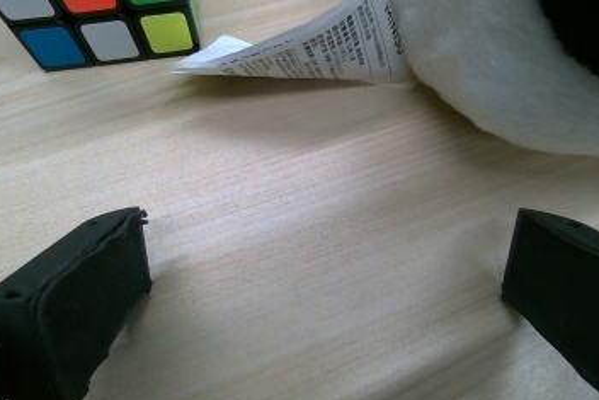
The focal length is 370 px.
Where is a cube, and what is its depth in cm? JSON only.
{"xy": [75, 33], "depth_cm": 11.8}
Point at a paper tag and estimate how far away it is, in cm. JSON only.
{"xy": [346, 46], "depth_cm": 10.8}
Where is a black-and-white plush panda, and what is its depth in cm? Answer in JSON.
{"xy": [541, 65], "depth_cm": 7.8}
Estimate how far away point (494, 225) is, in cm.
10.5
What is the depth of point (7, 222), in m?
0.105
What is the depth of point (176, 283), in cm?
9.8
